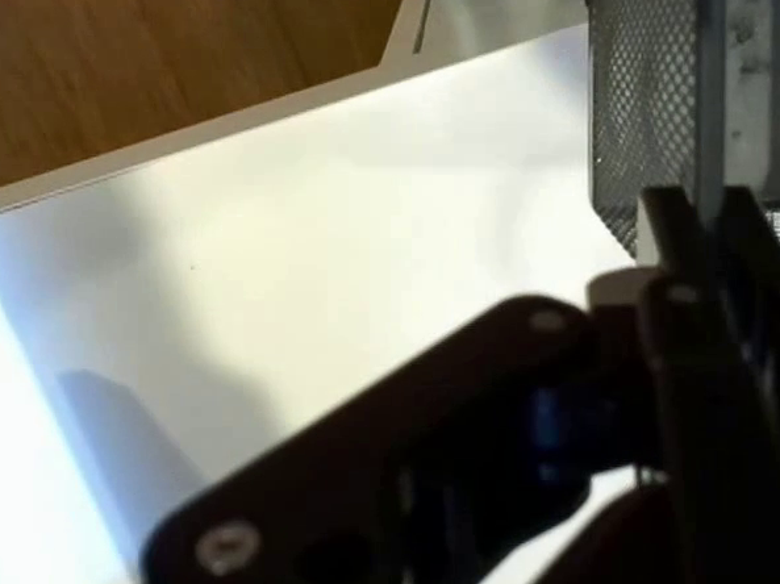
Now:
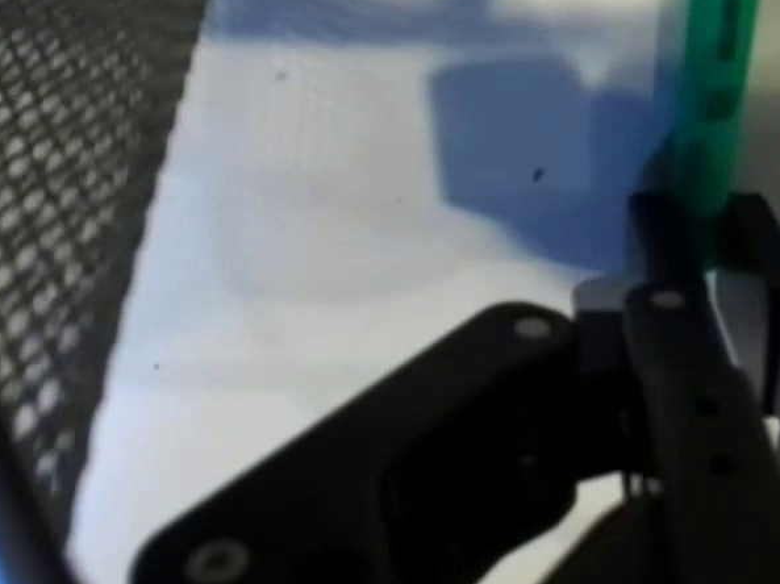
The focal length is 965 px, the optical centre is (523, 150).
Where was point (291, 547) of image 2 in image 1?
on the gripper
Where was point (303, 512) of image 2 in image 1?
on the gripper
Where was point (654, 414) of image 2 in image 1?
on the gripper
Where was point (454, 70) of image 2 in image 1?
out of view
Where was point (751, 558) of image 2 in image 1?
on the gripper
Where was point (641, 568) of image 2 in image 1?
on the gripper
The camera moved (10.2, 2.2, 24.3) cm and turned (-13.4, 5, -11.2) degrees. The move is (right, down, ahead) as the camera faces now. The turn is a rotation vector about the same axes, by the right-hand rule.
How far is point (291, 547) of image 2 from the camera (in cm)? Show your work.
Match in image 1: it moves with the camera, so can't triangulate
Estimated depth ≈ 8.5 cm
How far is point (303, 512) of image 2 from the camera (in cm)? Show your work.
Match in image 1: it moves with the camera, so can't triangulate
Estimated depth ≈ 8.9 cm
